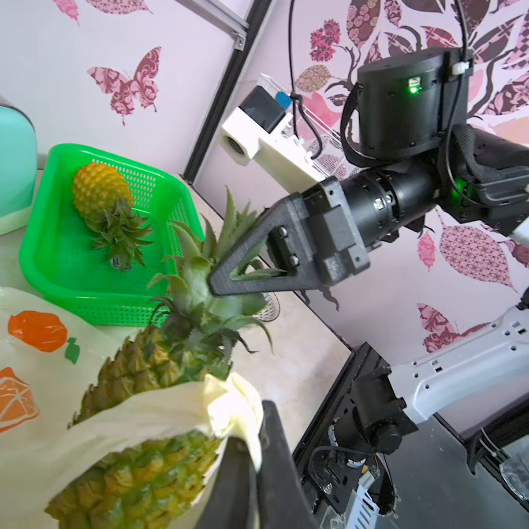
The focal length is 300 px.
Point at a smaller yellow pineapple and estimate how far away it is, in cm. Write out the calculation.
Location: (99, 188)
Edges: (87, 164), (133, 260)
Span in the image = sqrt((133 - 87)^2 + (260 - 164)^2) = 106 px
Physical span ≈ 19.9 cm
Distance = focal length * physical span / span in the image = 300 * 19.9 / 106 = 56.3 cm
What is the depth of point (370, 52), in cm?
66.5
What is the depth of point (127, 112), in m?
0.73
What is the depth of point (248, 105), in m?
0.22
